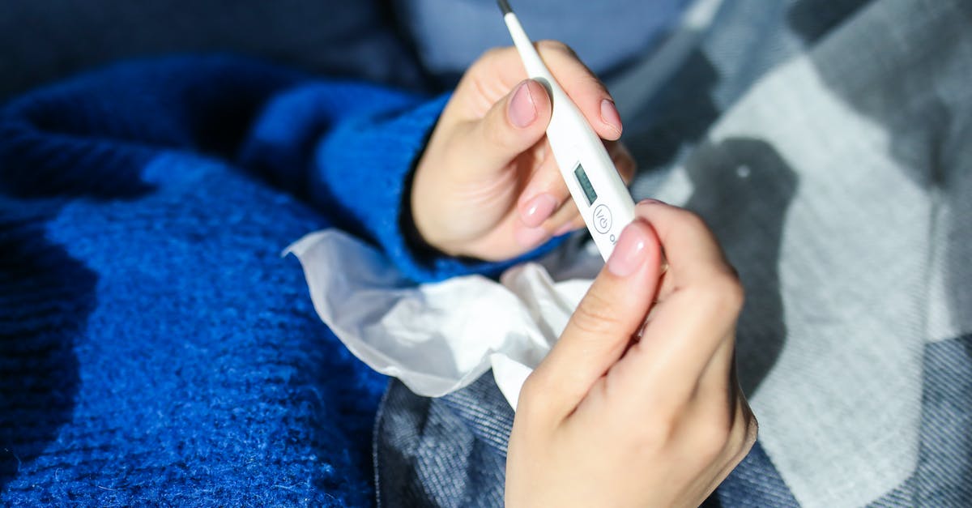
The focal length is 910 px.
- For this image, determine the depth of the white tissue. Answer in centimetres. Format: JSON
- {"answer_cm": 40.9}
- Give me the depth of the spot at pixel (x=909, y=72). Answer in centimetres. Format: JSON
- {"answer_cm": 42.0}
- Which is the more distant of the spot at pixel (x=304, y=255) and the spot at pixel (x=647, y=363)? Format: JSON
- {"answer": "spot at pixel (x=304, y=255)"}
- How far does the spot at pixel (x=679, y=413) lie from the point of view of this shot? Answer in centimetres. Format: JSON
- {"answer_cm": 28.3}
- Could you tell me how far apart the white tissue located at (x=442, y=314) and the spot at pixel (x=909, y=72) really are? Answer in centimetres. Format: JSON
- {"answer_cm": 24.2}
